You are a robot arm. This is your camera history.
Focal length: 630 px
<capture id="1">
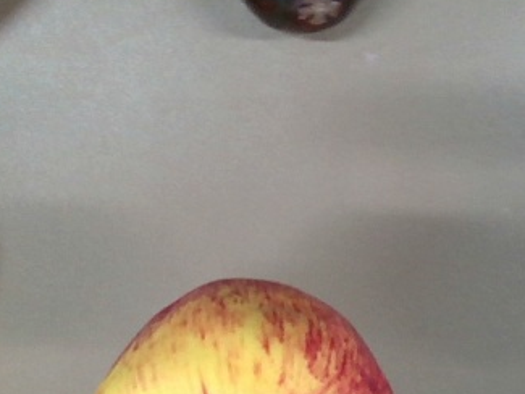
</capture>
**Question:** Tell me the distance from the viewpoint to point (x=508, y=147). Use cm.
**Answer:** 29.9 centimeters

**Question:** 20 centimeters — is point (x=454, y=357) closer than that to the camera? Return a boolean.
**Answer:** false

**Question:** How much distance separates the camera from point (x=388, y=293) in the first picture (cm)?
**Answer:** 31.5 centimeters

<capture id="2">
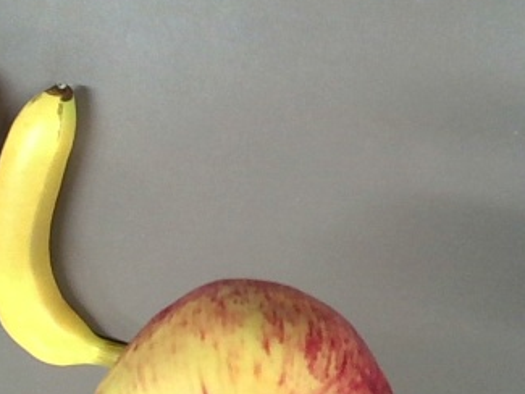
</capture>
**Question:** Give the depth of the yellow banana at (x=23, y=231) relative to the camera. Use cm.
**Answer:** 39.3 centimeters

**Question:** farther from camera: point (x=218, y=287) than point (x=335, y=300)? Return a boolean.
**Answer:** false

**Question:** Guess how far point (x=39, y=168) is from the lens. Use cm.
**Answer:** 38.3 centimeters

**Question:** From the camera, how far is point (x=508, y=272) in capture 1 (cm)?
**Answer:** 31.0 centimeters

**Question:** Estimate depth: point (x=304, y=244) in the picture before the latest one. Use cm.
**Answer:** 31.4 centimeters

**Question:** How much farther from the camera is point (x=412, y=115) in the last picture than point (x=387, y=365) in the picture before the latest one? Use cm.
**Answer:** 5.9 centimeters

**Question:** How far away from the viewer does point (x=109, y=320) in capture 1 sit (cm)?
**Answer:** 32.8 centimeters

